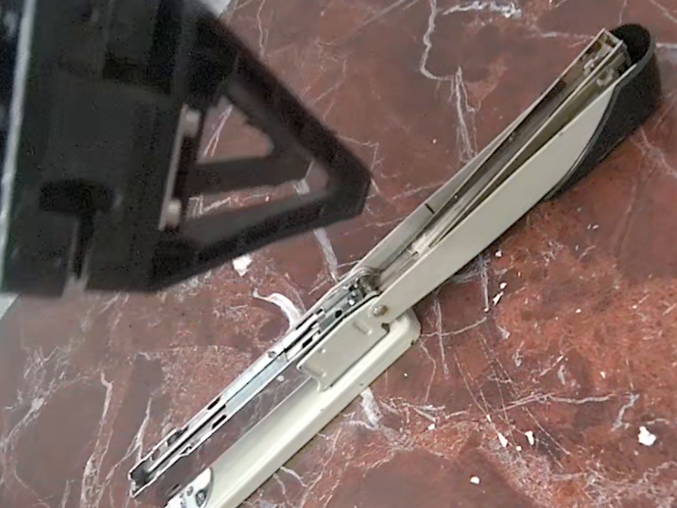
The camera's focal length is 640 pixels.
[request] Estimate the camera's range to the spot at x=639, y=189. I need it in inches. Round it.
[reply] Around 9 inches.
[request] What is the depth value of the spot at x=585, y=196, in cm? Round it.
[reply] Around 25 centimeters.
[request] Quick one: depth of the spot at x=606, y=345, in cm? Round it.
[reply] Approximately 21 centimeters.
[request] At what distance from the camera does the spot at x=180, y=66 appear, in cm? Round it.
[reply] 16 centimeters from the camera.
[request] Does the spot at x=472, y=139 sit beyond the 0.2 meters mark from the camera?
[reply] yes
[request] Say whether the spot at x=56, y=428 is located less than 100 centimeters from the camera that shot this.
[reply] yes
